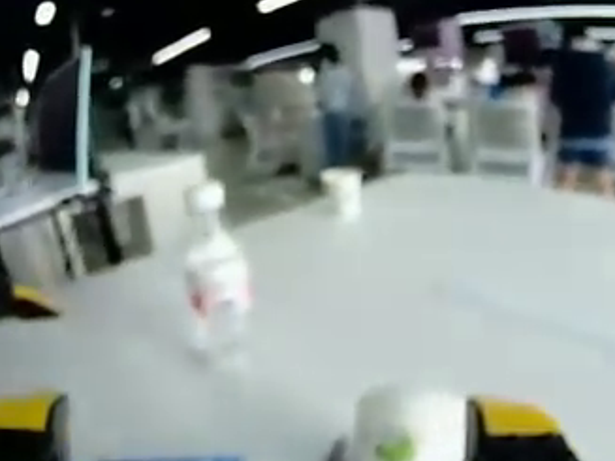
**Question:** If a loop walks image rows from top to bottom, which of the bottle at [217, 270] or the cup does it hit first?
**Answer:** the bottle

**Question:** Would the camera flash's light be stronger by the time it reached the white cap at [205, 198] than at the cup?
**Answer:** no

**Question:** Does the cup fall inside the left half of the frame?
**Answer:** no

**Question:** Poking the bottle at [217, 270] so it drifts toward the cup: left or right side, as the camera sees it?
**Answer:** left

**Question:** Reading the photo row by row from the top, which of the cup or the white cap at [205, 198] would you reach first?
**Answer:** the white cap

